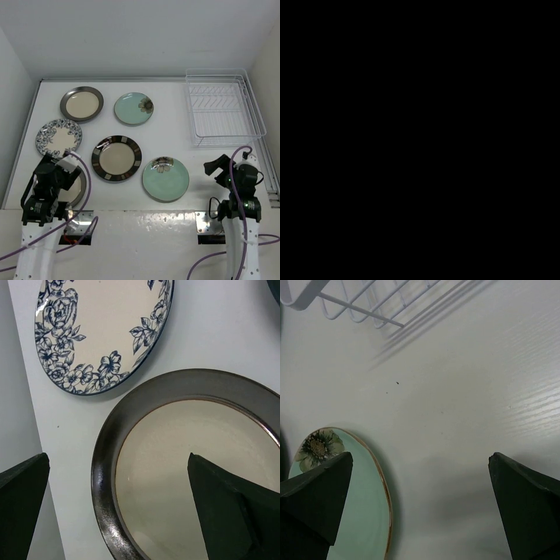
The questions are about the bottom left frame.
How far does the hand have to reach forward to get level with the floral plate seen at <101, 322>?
Around 21.2 centimetres to go.
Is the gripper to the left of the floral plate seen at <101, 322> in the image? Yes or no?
No.
